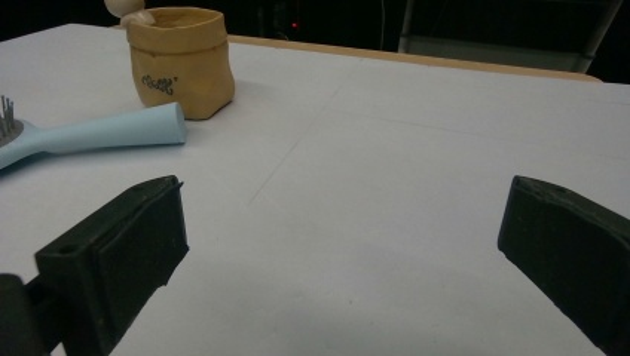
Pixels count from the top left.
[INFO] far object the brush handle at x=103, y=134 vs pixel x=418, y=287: the brush handle at x=103, y=134
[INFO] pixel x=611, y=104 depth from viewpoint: 296 millimetres
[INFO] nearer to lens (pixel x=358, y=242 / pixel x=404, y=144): pixel x=358, y=242
